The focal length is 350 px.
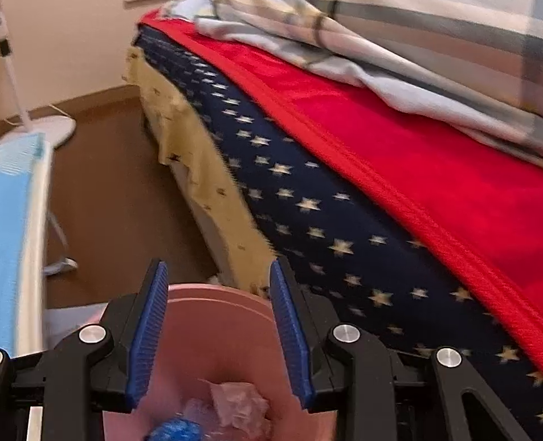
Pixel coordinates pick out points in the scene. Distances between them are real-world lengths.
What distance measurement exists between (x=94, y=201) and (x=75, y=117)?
2.313 feet

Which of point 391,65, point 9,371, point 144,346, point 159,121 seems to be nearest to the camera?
point 9,371

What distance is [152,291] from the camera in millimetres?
95

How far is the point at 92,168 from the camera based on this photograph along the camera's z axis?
42.39 inches

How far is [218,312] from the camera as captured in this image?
355mm

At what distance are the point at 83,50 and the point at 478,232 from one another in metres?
1.622

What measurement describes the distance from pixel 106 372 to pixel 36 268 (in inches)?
12.71

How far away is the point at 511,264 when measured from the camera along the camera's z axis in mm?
148

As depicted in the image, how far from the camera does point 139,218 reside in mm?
903

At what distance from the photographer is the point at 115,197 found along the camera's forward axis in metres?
0.968

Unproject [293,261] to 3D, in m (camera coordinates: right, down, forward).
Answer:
(0.017, 0.032, 0.271)

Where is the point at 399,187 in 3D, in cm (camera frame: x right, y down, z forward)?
(7.9, -1.9, 20.4)

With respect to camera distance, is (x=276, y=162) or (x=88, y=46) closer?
(x=276, y=162)

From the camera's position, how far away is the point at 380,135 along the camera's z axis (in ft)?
0.816

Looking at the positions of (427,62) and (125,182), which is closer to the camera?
(427,62)

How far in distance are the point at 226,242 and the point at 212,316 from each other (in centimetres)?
11.6

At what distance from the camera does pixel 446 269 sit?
165mm

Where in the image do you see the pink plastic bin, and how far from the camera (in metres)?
[297, 437], 0.367 metres
